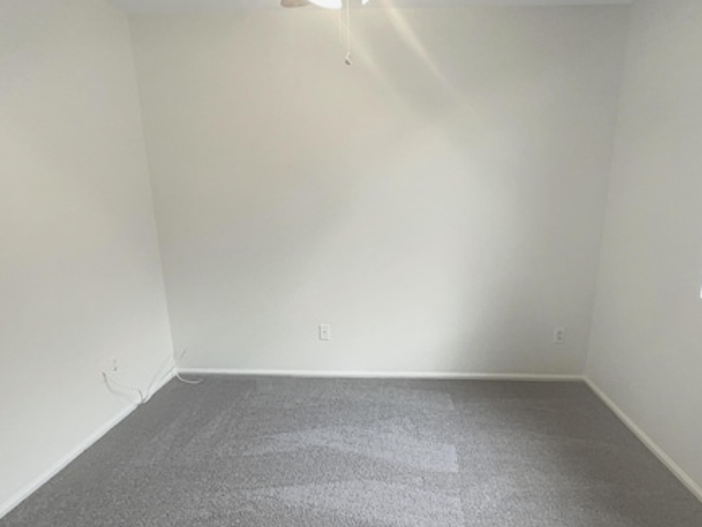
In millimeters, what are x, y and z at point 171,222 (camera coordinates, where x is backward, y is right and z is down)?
(-2925, -1255, -259)

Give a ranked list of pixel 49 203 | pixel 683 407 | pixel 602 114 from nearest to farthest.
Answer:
pixel 683 407
pixel 49 203
pixel 602 114

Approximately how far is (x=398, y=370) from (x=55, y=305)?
2125 mm

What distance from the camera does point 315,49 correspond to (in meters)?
2.67

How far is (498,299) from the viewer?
2.76m

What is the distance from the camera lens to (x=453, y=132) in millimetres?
2645

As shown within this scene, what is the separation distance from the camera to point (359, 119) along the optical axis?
269 cm

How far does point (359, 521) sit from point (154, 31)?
3.08 meters

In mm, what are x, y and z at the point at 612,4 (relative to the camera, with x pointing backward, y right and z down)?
(-2430, 1575, -1529)

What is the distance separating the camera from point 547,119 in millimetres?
2566

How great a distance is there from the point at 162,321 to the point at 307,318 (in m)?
1.06

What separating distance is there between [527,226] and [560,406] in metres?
1.23

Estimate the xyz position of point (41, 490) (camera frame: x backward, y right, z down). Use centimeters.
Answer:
(-188, -147, 110)

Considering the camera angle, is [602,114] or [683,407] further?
[602,114]

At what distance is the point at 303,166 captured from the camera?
2769mm

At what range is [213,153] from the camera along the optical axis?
2825mm

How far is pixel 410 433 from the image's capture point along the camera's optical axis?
2.19 metres

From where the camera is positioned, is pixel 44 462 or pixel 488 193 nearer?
pixel 44 462

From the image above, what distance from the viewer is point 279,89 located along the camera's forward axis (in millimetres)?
2724

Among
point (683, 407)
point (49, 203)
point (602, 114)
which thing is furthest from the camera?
point (602, 114)

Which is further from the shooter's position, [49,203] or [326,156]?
[326,156]

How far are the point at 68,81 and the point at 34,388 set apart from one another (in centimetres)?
157

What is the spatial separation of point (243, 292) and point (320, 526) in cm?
177
